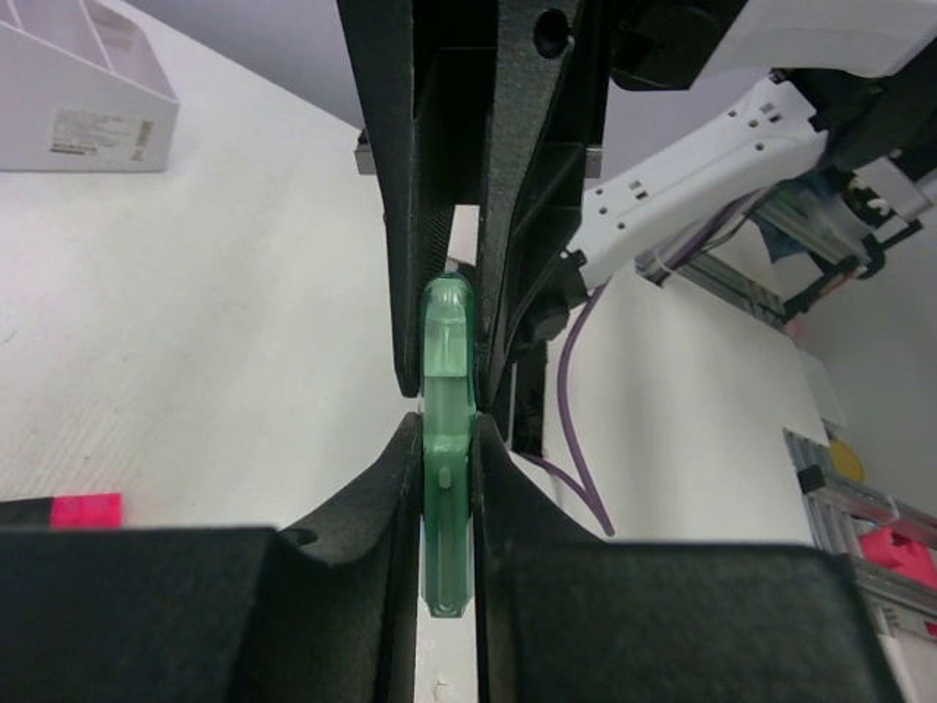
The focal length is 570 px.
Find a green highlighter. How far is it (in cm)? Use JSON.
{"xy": [447, 296], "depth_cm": 12.8}
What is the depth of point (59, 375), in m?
0.35
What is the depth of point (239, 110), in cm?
57.3
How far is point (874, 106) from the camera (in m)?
0.36
